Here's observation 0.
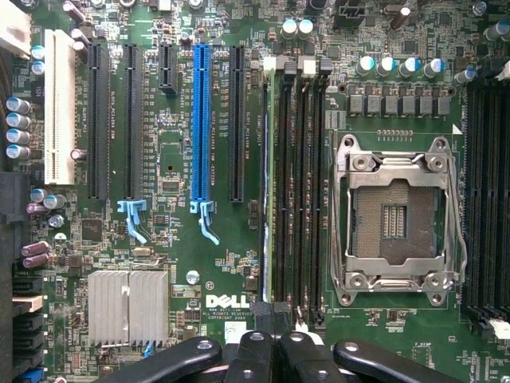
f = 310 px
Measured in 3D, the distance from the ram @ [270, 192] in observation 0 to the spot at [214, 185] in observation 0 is 3.7 cm.
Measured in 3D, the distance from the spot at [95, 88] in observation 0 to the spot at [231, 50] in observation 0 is 8.2 cm.
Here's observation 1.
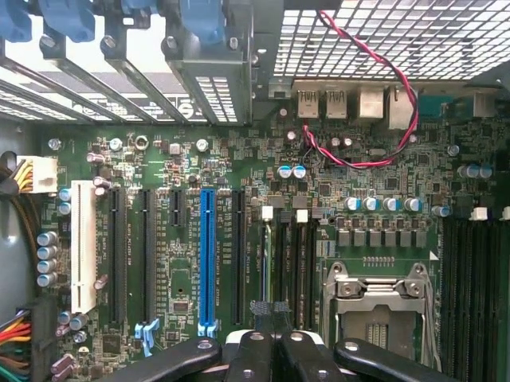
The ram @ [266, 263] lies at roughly 21.1 cm from the camera.
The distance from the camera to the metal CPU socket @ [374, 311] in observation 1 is 21.3 cm.
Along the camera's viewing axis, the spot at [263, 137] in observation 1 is 21.4 cm out.
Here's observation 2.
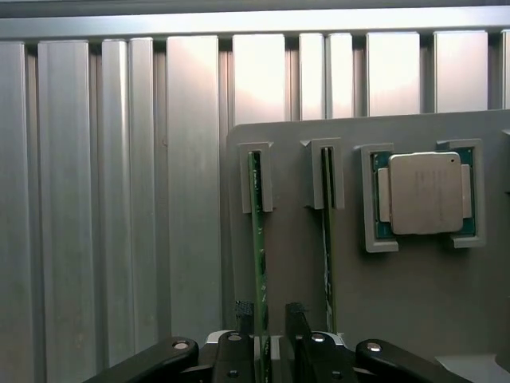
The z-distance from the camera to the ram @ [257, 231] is 15.8 cm.
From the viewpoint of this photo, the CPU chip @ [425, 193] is 16.5 cm away.
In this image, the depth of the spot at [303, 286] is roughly 18.0 cm.
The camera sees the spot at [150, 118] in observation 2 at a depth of 19.1 cm.
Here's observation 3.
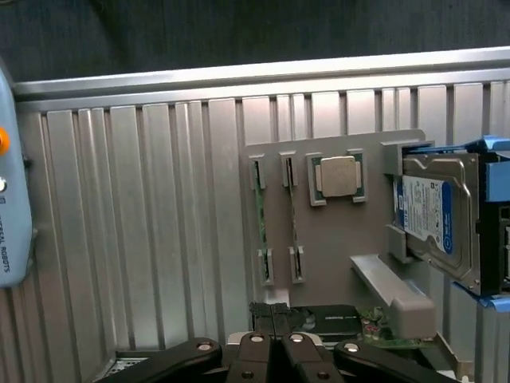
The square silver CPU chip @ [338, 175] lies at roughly 34.7 cm from the camera.
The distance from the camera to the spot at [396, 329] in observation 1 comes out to 21.4 cm.
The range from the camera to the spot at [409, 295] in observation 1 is 21.2 cm.
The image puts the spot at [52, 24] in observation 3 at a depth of 119.8 cm.
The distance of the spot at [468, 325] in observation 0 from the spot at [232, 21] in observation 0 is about 23.8 cm.
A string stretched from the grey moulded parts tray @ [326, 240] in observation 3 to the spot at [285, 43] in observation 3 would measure 102.3 cm.
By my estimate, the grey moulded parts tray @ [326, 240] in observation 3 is 37.0 cm from the camera.
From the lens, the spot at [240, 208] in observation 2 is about 18.4 cm away.
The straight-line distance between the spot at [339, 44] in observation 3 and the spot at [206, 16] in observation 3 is 51.6 cm.
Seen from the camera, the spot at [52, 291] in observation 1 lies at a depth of 21.4 cm.
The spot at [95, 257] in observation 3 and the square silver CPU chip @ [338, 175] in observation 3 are 31.5 cm apart.
